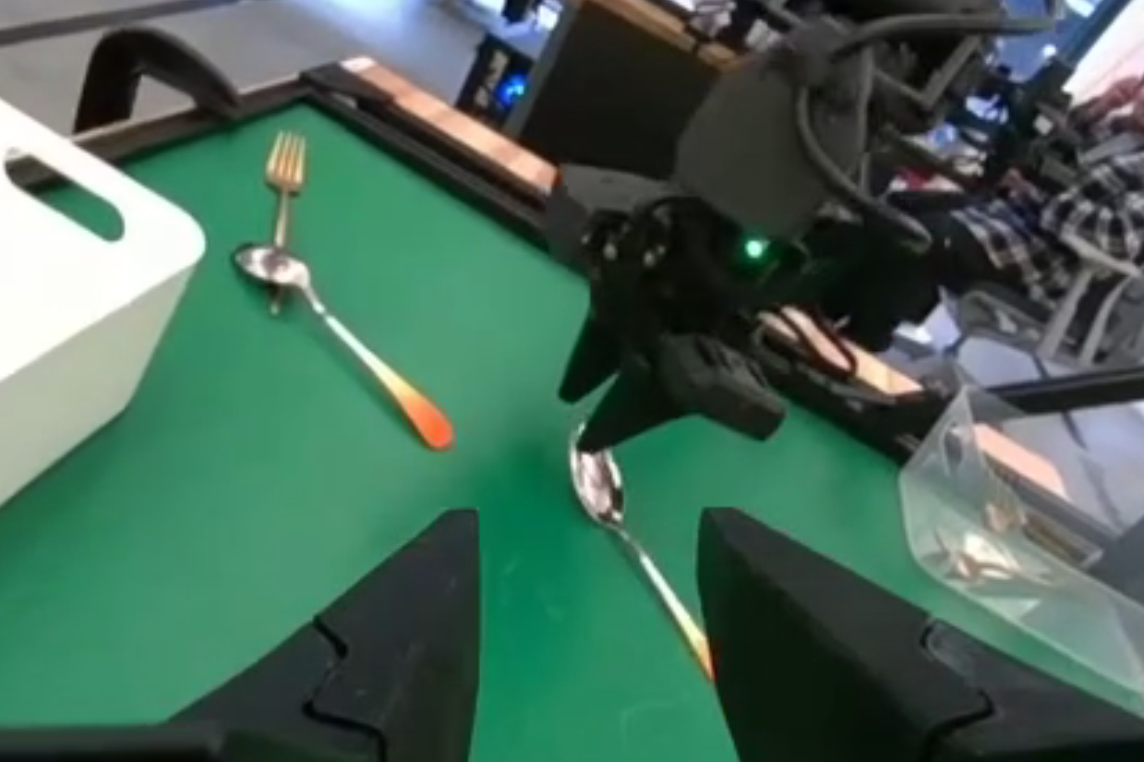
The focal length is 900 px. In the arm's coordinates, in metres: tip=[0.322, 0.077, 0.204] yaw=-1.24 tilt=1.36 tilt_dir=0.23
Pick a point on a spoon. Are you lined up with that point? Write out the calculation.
Spoon: pixel (270, 264)
Where the gripper would land if lowered vertically: below the image
Gap right in the image ~ -0.071 m
Gap up in the image ~ 0.371 m
Image right, in the arm's axes = (cos(yaw), sin(yaw)) = (cos(-1.24), sin(-1.24)) = (0.325, -0.946)
Image up, in the arm's axes = (-sin(yaw), cos(yaw)) = (0.946, 0.325)
Move = gap right * image right + gap up * image up = -0.071 * (0.325, -0.946) + 0.371 * (0.946, 0.325) = (0.328, 0.188) m
New position = tip + move = (0.322, 0.077) + (0.328, 0.188) = (0.650, 0.265) m
Distance to move = sqrt(0.328**2 + 0.188**2) = 0.378 m
Lined up (within 0.02 m)? 0.378 >= 0.02, so no
